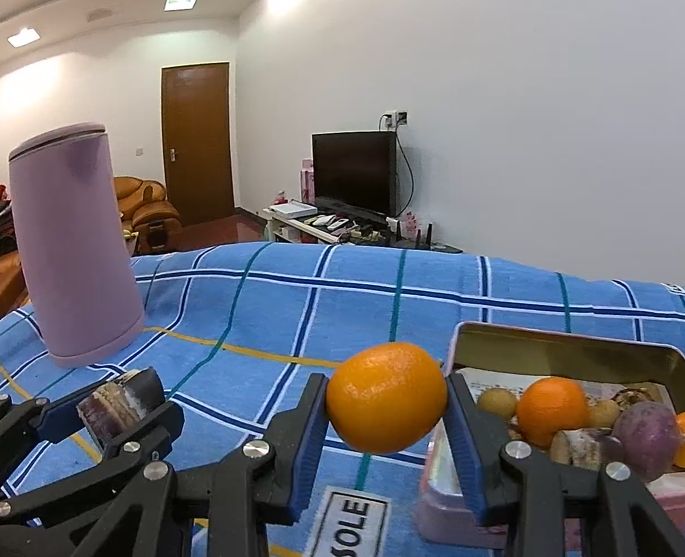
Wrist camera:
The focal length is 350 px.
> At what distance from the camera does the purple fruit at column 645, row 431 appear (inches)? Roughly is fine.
5in
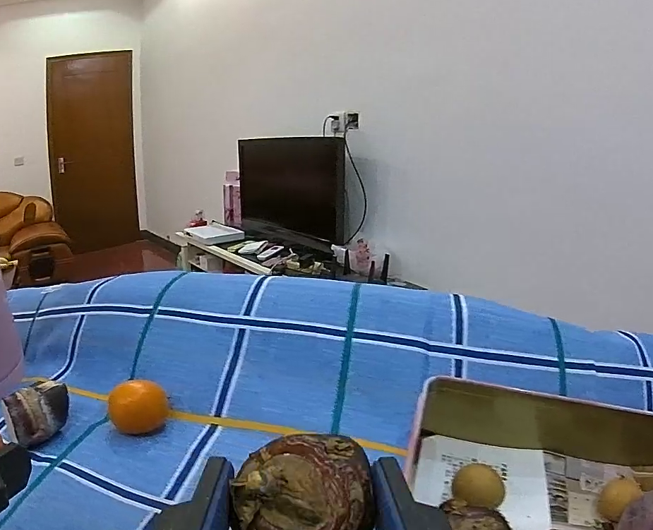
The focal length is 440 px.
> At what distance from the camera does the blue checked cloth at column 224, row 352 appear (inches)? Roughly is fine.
12in
